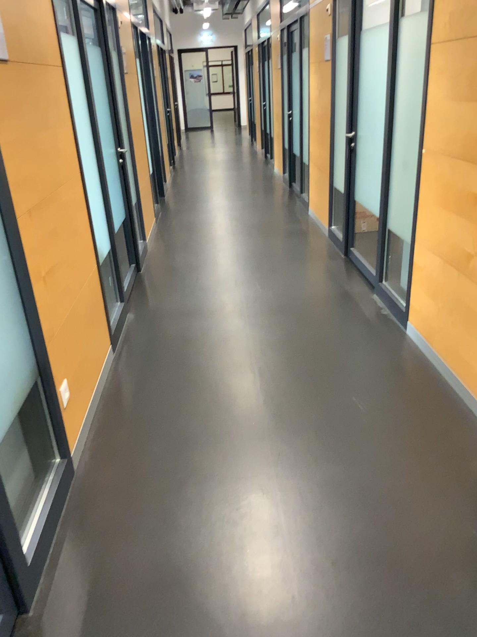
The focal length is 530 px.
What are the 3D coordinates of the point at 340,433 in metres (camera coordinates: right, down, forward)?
(0.46, 0.55, 2.38)

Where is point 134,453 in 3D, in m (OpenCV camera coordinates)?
(-0.46, 0.62, 2.33)

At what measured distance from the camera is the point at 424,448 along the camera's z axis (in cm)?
225

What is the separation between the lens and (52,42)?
2.28 metres

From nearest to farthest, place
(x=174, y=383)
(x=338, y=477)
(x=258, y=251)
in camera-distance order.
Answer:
(x=338, y=477) → (x=174, y=383) → (x=258, y=251)

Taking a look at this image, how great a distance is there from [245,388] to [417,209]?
131cm

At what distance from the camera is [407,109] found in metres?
3.21

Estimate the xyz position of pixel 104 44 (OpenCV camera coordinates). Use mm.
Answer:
(-905, -1811, 3586)

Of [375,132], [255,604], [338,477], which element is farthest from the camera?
[375,132]

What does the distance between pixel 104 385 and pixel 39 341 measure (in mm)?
1069

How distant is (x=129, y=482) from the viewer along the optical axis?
2150 millimetres

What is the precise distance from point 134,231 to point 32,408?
2856 mm

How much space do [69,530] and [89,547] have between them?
0.13 m

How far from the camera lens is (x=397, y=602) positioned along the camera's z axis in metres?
1.59

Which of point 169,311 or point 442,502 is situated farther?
point 169,311

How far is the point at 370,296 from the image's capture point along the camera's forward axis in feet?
12.6

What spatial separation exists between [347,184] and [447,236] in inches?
83.7

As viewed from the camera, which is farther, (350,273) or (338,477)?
(350,273)

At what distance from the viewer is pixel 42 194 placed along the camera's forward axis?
2.03 meters

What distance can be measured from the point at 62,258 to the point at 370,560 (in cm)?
163

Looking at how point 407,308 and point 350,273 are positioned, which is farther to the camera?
point 350,273

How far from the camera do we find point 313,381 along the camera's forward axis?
110 inches

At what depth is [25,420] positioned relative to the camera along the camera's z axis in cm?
185
